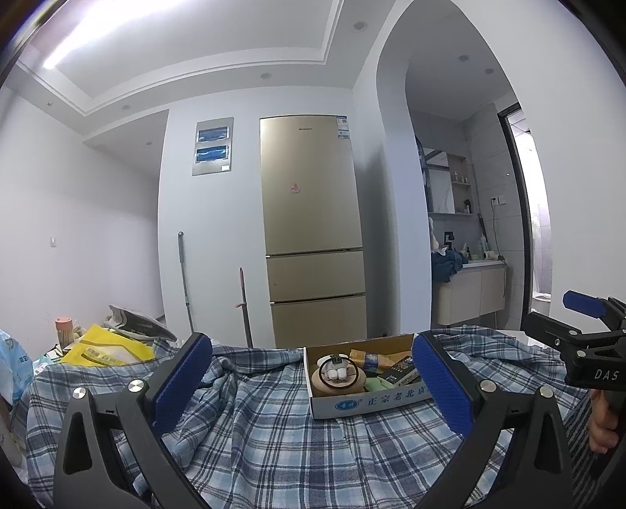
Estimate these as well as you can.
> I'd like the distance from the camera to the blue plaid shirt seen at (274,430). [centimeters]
About 25.3 centimeters
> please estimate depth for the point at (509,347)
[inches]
About 12.4 inches
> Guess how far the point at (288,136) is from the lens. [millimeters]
About 1214 millimeters
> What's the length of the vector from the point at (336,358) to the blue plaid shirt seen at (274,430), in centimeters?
About 13.7 centimeters
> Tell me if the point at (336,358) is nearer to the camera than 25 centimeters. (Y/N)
N
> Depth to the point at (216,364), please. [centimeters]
About 37.2 centimeters
